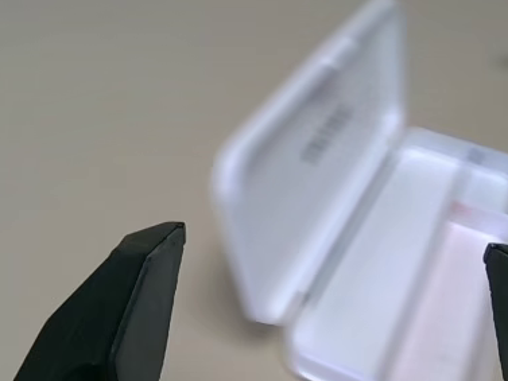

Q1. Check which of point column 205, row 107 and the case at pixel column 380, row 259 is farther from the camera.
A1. Point column 205, row 107

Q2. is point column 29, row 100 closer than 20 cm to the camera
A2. No

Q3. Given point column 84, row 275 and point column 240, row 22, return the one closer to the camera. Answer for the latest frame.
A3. Point column 84, row 275

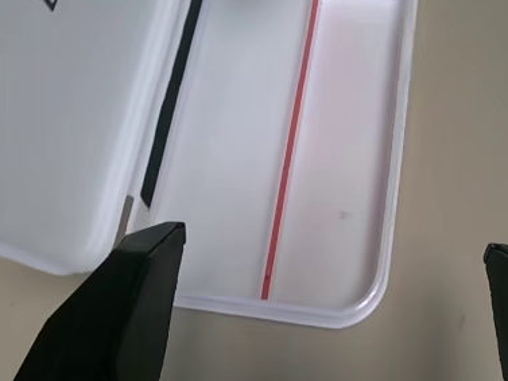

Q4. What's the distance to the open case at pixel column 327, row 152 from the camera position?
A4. Roughly 19 cm

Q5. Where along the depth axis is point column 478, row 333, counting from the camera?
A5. Roughly 15 cm

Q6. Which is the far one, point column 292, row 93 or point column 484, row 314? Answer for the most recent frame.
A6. Point column 292, row 93

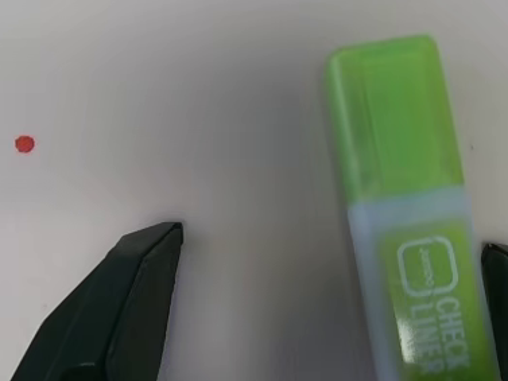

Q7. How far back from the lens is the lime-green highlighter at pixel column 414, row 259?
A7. Roughly 11 cm

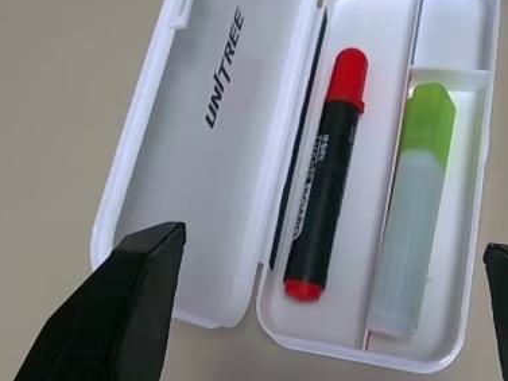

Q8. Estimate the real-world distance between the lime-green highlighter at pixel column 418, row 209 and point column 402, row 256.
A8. Roughly 2 cm

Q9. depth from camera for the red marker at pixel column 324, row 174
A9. Roughly 24 cm

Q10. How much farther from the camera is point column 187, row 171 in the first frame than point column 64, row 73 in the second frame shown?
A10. 16 cm

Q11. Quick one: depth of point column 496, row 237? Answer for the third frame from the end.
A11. Roughly 16 cm

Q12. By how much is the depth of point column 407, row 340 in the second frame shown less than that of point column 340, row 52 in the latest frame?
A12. 11 cm

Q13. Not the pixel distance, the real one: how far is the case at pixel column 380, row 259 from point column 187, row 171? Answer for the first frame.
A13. Roughly 13 cm

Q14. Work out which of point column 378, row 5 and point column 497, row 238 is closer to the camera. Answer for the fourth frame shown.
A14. Point column 497, row 238

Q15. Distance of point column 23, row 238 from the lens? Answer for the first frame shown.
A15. Roughly 29 cm

